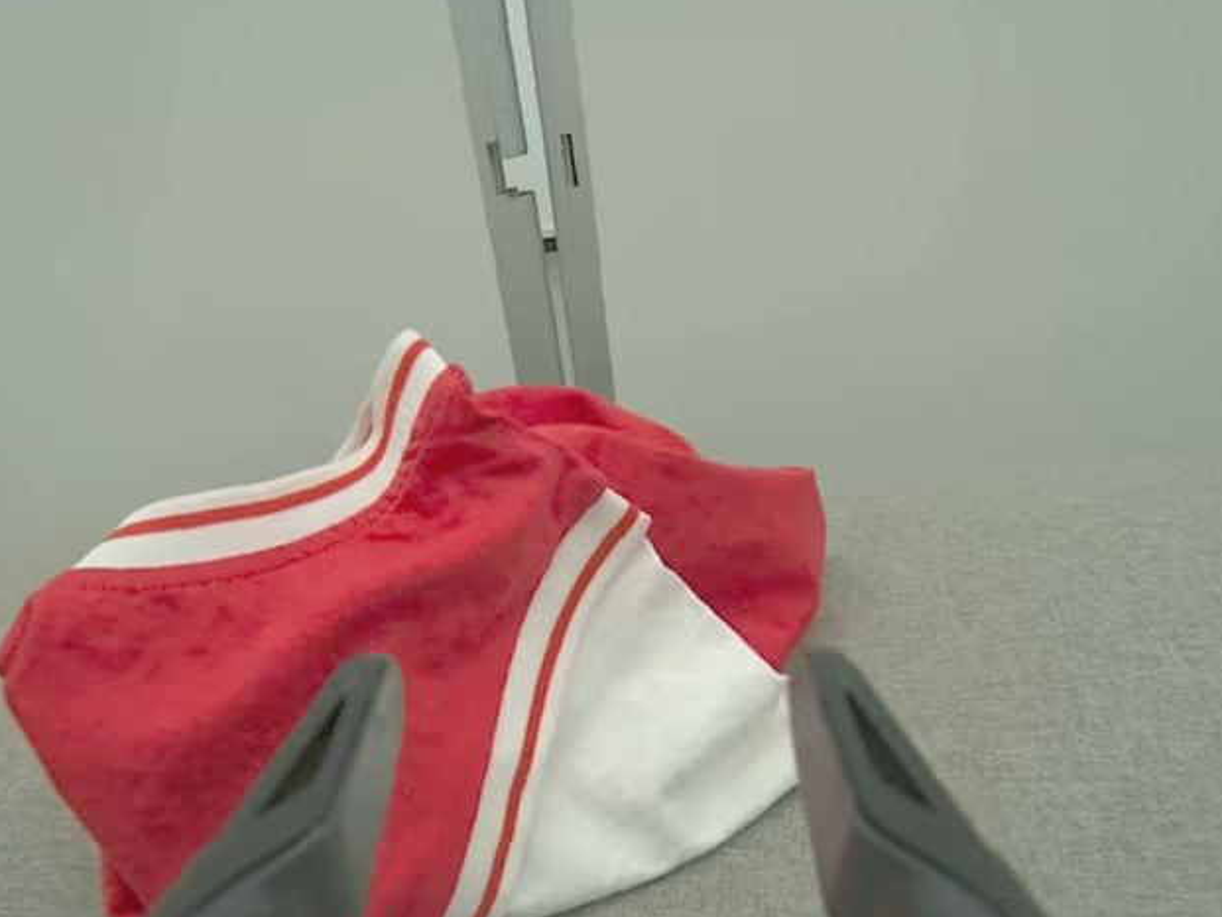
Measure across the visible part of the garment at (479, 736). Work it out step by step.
Physical size ≈ 12.6 cm
Edges: (342, 448), (562, 910)
Size in pixels = √((562 − 342)² + (910 − 448)²) = 512 px
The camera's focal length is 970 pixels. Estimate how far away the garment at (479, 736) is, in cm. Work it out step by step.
Distance from the camera = focal length × physical size ÷ size in pixels = 970 × 12.6 ÷ 512 = 23.9 cm
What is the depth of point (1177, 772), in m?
0.26
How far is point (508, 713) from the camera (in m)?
0.23
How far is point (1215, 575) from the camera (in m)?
0.33
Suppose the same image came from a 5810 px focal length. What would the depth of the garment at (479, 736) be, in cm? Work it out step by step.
Distance from the camera = focal length × physical size ÷ size in pixels = 5810 × 12.6 ÷ 512 = 143.0 cm
